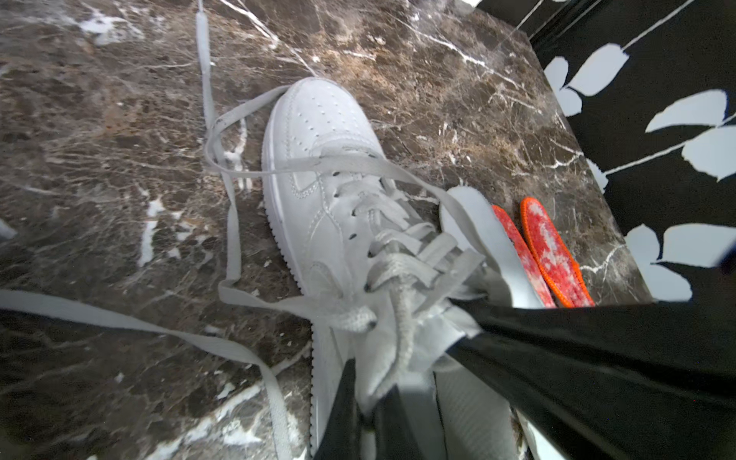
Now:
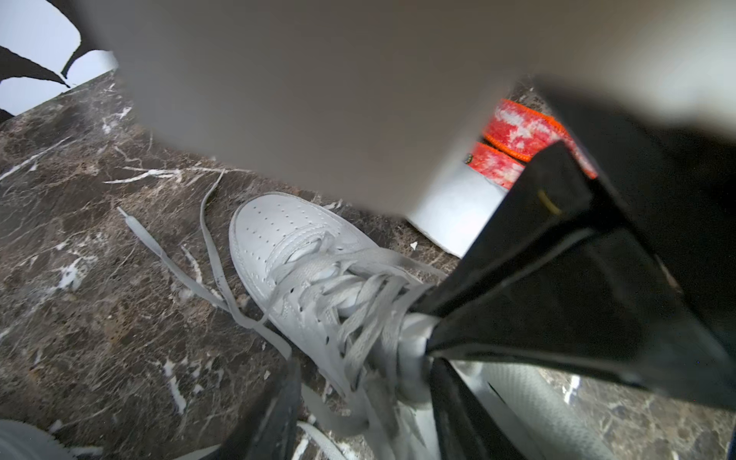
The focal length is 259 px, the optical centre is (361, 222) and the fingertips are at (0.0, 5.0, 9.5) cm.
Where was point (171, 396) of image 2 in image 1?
[139, 239]
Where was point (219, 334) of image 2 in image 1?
[228, 217]
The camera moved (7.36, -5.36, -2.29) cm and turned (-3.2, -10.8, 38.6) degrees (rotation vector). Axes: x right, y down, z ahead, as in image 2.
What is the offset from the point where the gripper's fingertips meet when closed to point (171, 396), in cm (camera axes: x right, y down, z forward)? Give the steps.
Match in image 1: (139, 239)
Lens distortion: small
Corrected for the turn = (139, 239) rotated by (3.2, 10.8, -38.6) degrees = (257, 327)
Disparity in x = 257 - 171 = 86 px
Pixels from centre = 257 - 361 = -104 px
Depth = (focal length * move right - pixels from centre * move ahead) / disparity = (259 * 7.36 - (-104) * (-2.29)) / 86 = (1906.24 - 238.16) / 86 = 1668.08 / 86 = 19.4 cm
Right of the camera: about -14.2 cm
Down from the camera: about 12.3 cm
Offset = (right, down, depth) - fingertips = (-14.2, 12.3, 19.4) - (0.0, 5.0, 9.5) = (-14.2, 7.3, 9.9) cm
Between the fingers? no
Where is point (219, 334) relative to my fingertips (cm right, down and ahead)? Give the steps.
Match in image 1: (228, 217)
Lens distortion: small
Corrected for the turn = (228, 217) rotated by (3.2, 10.8, -38.6) degrees = (301, 267)
Disparity in x = 301 - 219 = 82 px
Pixels from centre = 301 - 361 = -60 px
Depth = (focal length * move right - pixels from centre * move ahead) / disparity = (259 * 7.36 - (-60) * (-2.29)) / 82 = (1906.24 - 137.4) / 82 = 1768.84 / 82 = 21.6 cm
Right of the camera: about -11.9 cm
Down from the camera: about 8.7 cm
Offset = (right, down, depth) - fingertips = (-11.9, 8.7, 21.6) - (0.0, 5.0, 9.5) = (-11.9, 3.7, 12.1) cm
Between the fingers? no
